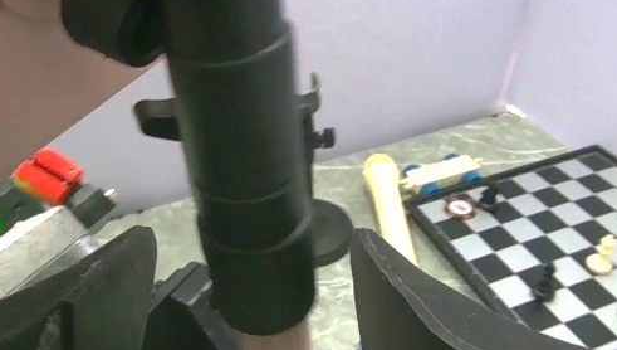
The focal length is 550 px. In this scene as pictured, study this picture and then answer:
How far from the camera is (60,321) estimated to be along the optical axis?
8.3cm

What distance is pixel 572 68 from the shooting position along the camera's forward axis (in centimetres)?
81.9

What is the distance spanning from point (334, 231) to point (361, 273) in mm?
554

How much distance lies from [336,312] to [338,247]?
0.09 m

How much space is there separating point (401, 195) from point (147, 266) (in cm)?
62.4

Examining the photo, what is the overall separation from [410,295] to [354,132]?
2.580 feet

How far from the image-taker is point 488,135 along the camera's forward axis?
34.41 inches

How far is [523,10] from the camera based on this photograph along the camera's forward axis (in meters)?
0.88

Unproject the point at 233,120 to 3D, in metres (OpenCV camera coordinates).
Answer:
(-0.012, -0.008, 0.084)

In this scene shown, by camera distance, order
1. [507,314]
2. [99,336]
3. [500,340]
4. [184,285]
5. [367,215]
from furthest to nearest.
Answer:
[367,215] > [507,314] > [184,285] > [99,336] > [500,340]

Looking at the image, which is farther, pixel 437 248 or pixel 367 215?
pixel 367 215

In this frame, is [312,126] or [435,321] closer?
[435,321]

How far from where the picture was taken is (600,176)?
2.453 ft

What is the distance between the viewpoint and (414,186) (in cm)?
73.5

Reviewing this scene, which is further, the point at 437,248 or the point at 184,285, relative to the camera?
the point at 437,248

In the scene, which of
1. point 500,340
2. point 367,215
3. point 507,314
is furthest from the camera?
point 367,215

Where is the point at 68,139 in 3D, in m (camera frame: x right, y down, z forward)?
(-0.314, -0.047, 0.691)

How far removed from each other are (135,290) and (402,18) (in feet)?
2.41

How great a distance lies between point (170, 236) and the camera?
708 millimetres

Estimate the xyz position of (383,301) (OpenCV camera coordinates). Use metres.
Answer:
(0.015, 0.025, 0.108)

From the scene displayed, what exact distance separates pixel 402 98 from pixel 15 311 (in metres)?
0.83

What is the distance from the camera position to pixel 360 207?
74.2 cm

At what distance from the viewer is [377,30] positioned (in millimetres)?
789
